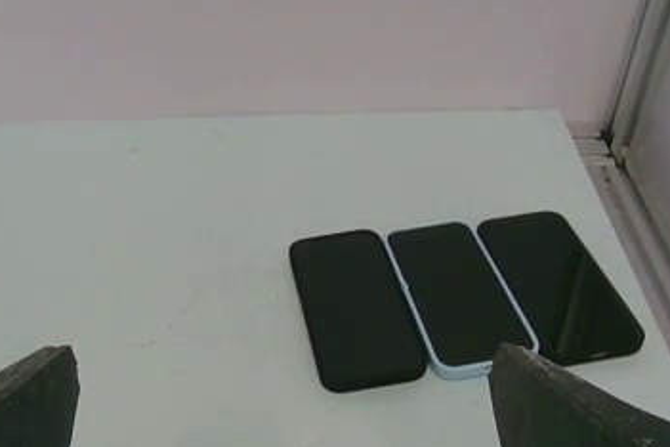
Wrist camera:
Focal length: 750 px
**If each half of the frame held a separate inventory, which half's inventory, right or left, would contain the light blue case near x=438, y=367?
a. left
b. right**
b. right

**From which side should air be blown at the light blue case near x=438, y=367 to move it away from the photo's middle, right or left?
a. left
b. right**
a. left

